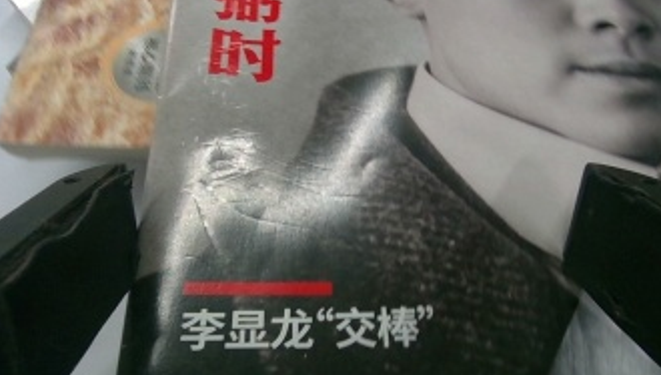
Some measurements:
the depth at the bread-patterned magazine at (79, 55) in millimeters? Roughly is fine. Tell me briefly.
Seen from the camera, the bread-patterned magazine at (79, 55) lies at a depth of 114 mm.
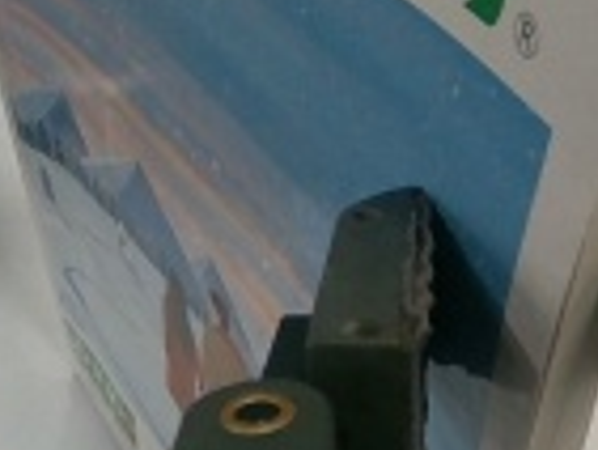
the depth at the spot at pixel (591, 108) in millimeters? Roughly is fine. Tell me briefly.
Seen from the camera, the spot at pixel (591, 108) lies at a depth of 75 mm.
